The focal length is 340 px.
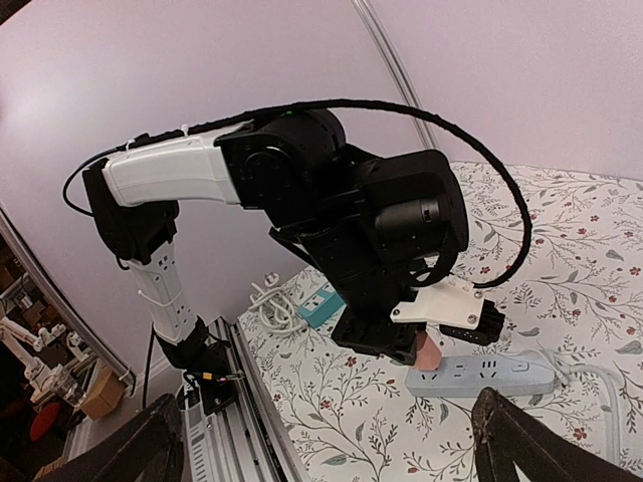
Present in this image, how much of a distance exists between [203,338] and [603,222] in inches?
27.55

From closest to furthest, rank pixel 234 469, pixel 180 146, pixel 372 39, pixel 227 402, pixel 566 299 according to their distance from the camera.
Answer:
pixel 180 146 < pixel 566 299 < pixel 234 469 < pixel 227 402 < pixel 372 39

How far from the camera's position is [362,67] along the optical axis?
0.808 metres

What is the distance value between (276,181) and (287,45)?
65.9 centimetres

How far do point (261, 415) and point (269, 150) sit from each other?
41.9 cm

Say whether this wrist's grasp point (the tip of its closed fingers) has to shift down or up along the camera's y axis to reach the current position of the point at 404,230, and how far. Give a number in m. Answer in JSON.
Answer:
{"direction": "up", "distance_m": 0.058}

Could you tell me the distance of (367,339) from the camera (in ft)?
0.936

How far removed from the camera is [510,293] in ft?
1.396

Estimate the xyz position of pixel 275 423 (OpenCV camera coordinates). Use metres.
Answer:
(-0.068, 0.266, 0.443)

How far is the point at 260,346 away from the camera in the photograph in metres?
0.625

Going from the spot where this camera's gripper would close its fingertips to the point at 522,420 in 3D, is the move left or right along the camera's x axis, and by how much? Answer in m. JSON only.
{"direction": "right", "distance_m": 0.050}

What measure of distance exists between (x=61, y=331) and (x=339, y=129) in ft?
4.258

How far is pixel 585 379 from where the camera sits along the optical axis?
0.871 feet

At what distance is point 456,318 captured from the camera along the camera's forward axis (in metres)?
0.256

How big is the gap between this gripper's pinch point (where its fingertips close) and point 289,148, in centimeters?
15.7

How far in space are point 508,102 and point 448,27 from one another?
8.25 inches

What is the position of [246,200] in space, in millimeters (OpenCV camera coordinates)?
(-54, -28, 240)

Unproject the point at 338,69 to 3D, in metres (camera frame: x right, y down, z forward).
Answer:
(0.039, -0.423, 0.784)

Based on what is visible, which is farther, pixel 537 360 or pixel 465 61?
pixel 465 61

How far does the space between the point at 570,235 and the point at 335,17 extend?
729 mm

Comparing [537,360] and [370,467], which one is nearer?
[537,360]

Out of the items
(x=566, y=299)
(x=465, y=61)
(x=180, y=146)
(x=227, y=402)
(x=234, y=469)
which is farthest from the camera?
(x=465, y=61)

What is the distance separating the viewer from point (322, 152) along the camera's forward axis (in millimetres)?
222

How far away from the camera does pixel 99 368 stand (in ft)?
2.703

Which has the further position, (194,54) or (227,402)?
(194,54)

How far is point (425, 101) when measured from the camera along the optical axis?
2.777ft

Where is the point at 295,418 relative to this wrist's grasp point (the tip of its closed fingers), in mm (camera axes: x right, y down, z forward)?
(-39, 199, 343)
